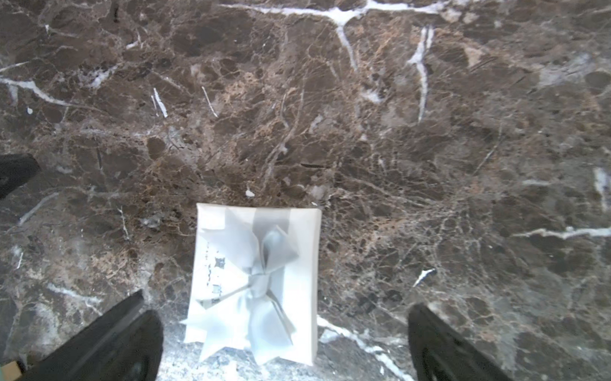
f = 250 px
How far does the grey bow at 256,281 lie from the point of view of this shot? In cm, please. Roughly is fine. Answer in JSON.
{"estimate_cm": 15}

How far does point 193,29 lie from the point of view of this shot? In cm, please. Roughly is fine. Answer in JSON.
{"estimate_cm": 20}

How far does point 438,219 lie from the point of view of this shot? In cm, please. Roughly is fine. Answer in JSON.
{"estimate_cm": 19}

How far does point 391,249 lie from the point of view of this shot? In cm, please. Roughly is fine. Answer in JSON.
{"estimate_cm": 19}

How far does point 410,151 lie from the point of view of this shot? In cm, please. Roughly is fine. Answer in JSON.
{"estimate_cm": 19}

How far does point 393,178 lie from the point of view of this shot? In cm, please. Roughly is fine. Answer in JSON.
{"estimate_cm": 19}

